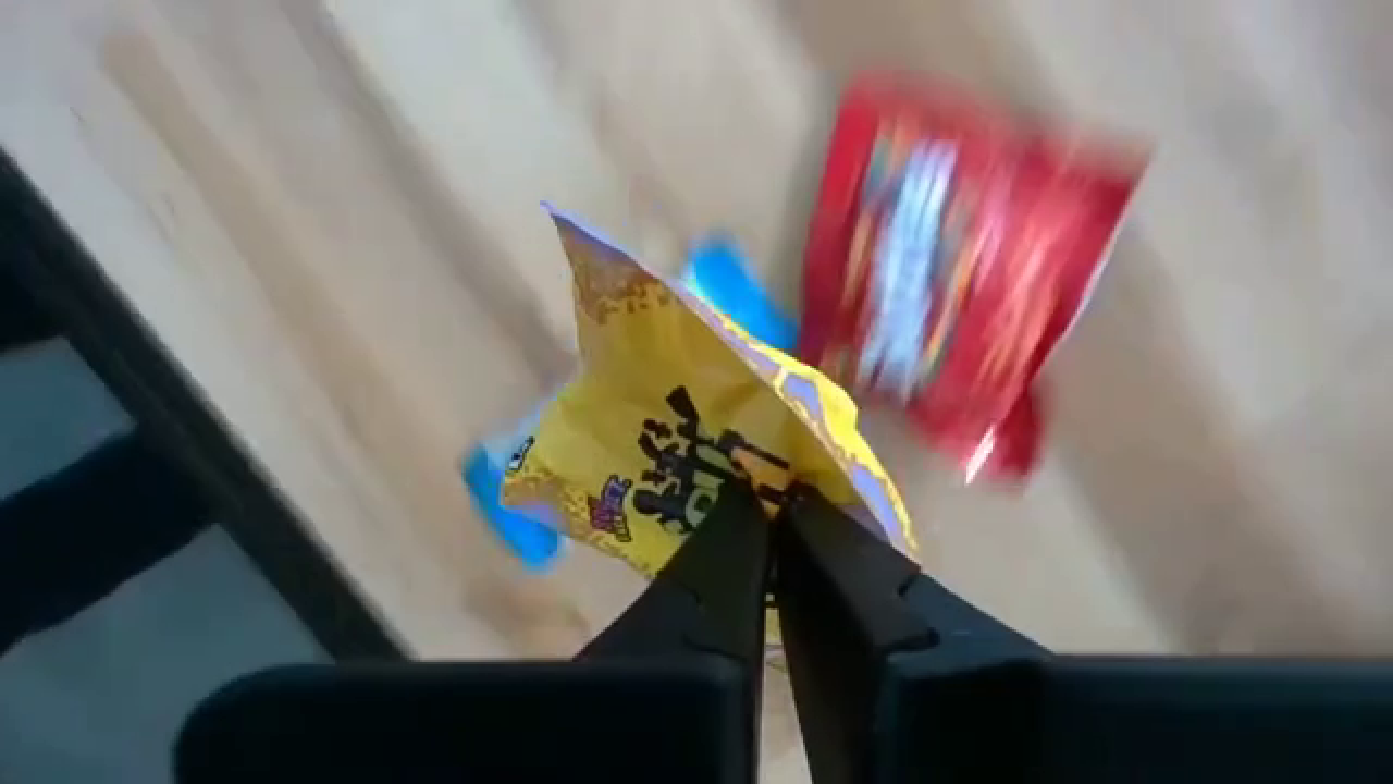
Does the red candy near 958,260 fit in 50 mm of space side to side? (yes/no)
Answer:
No
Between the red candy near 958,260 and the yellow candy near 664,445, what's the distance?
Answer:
94 mm
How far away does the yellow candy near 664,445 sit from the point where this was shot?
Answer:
106 mm
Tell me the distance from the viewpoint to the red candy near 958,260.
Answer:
164 mm
